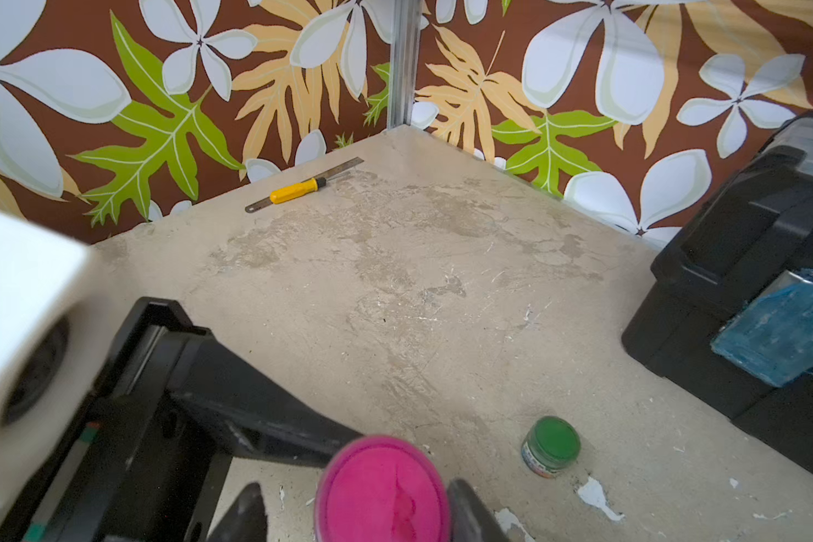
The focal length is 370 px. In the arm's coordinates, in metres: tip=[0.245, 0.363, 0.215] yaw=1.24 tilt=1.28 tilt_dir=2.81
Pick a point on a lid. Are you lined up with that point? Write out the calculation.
Lid: at (383, 518)
Going straight down, the gripper lands at: (354, 502)
Error right in the picture ≈ 0.007 m
Error up in the picture ≈ -0.005 m
Picture right, in the arm's axes = (cos(yaw), sin(yaw)) = (cos(1.24), sin(1.24)) = (0.325, 0.946)
Picture up, in the arm's axes = (-sin(yaw), cos(yaw)) = (-0.946, 0.325)
Move = error right · picture right + error up · picture up = 0.007 · (0.325, 0.946) + (-0.005) · (-0.946, 0.325) = (0.007, 0.005) m
New position = tip + move = (0.245, 0.363) + (0.007, 0.005) = (0.252, 0.368) m
Distance to move = √(0.007² + 0.005²) = 0.009 m
Lined up (within 0.02 m)? 0.009 < 0.02, so yes
